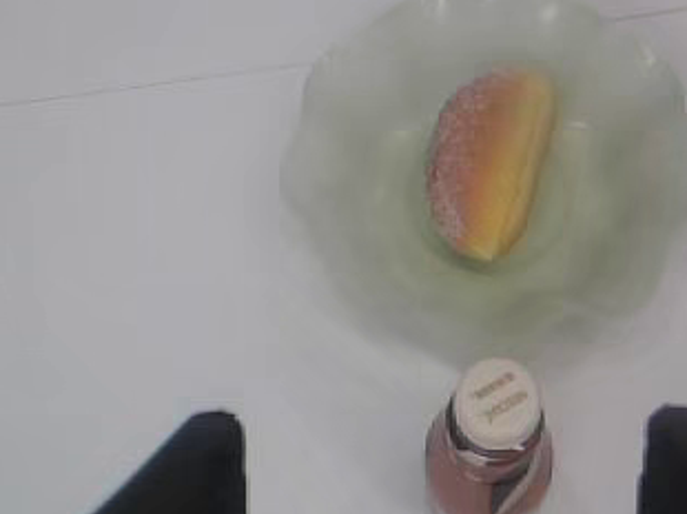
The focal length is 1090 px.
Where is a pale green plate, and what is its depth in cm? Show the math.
Pixel: (626, 176)
Opposite edges: (330, 267), (667, 67)
Apparent size = sqrt((667 - 330)^2 + (267 - 67)^2) = 392 px
Physical size ≈ 21.3 cm
Distance from the camera = focal length * physical size / apparent size = 1090 * 21.3 / 392 = 59.2 cm
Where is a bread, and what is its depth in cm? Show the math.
Pixel: (497, 120)
Opposite edges: (459, 253), (509, 72)
Apparent size = sqrt((509 - 459)^2 + (253 - 72)^2) = 188 px
Physical size ≈ 10.4 cm
Distance from the camera = focal length * physical size / apparent size = 1090 * 10.4 / 188 = 60.3 cm
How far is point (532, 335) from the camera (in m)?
0.543
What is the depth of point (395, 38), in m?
0.609
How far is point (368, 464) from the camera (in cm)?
54.9
